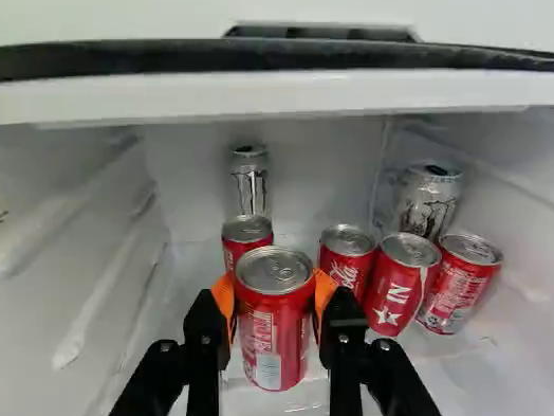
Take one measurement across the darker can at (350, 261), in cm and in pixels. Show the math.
True size ≈ 5.0 cm
Opposite edges: (320, 254), (371, 267)
Size in the image = √((371 − 320)² + (267 − 254)²) = 53 px
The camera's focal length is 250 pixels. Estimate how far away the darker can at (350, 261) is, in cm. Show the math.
Distance from the camera = focal length × true size / size in the image = 250 × 5.0 / 53 = 23.6 cm
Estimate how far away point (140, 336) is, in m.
0.294
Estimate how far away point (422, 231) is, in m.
0.279
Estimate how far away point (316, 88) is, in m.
0.115
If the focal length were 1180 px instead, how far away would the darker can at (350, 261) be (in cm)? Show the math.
Distance from the camera = focal length × true size / size in the image = 1180 × 5.0 / 53 = 111.3 cm
